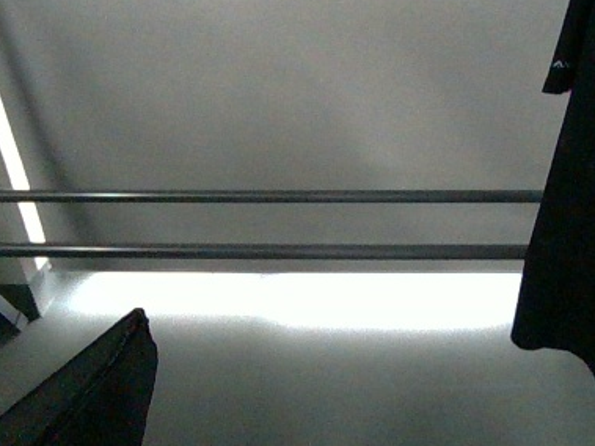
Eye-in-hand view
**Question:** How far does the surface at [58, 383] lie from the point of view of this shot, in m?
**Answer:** 0.085 m

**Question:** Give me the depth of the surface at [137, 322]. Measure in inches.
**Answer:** 3.8 in

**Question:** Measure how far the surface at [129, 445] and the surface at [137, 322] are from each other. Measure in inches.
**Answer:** 0.7 in

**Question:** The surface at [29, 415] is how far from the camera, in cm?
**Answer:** 7.9 cm

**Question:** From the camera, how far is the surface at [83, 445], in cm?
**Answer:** 8.3 cm

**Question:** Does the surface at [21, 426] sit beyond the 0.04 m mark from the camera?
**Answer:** yep

